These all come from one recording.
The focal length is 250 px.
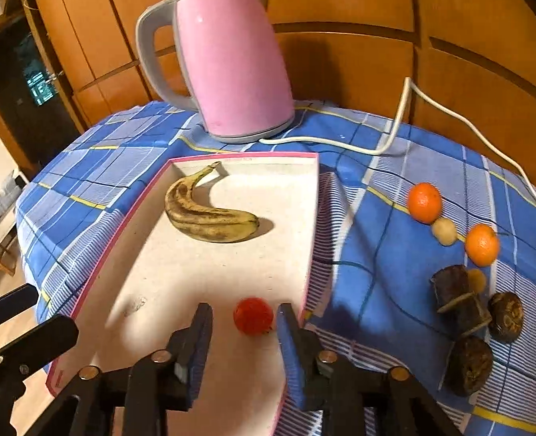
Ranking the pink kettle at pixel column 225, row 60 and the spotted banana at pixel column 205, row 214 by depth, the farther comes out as the pink kettle.
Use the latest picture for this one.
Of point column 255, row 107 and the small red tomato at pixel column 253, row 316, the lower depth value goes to the small red tomato at pixel column 253, row 316.
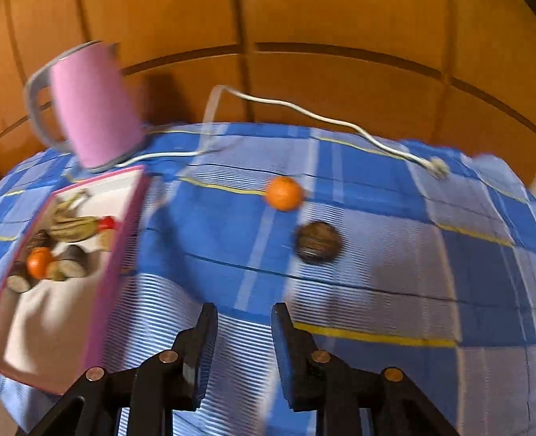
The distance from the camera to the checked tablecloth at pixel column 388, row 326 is 17.6 cm.
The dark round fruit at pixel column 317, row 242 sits 21.7 cm from the camera.
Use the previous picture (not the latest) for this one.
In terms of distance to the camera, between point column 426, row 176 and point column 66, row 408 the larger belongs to point column 426, row 176.
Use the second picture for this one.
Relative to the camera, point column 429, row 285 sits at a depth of 20.2 cm.
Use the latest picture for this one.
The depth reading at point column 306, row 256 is 21.7 cm.
